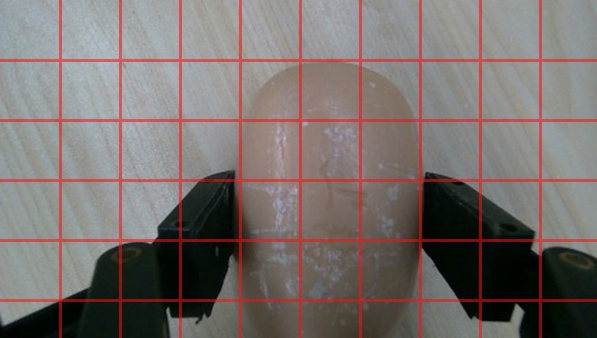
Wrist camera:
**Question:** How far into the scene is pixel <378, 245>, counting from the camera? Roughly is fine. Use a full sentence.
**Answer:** Relative to the camera, pixel <378, 245> sits at a depth of 7 cm.

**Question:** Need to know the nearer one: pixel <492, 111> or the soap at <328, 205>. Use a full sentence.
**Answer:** Out of pixel <492, 111> and the soap at <328, 205>, closest to the camera is the soap at <328, 205>.

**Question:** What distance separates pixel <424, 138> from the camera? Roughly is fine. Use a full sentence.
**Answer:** The distance between the camera and pixel <424, 138> comes out to 12 cm.

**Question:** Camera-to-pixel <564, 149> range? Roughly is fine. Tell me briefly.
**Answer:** Along the camera's viewing axis, pixel <564, 149> is 12 cm out.

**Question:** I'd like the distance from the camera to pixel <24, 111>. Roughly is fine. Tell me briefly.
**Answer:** The z-distance from the camera to pixel <24, 111> is 10 cm.

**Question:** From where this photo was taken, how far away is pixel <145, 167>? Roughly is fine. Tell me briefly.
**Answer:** Along the camera's viewing axis, pixel <145, 167> is 11 cm out.

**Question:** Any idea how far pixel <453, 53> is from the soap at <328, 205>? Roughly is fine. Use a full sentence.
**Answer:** The distance separating pixel <453, 53> and the soap at <328, 205> is roughly 9 cm.

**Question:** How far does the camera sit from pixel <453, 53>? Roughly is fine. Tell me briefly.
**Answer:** The z-distance from the camera to pixel <453, 53> is 12 cm.

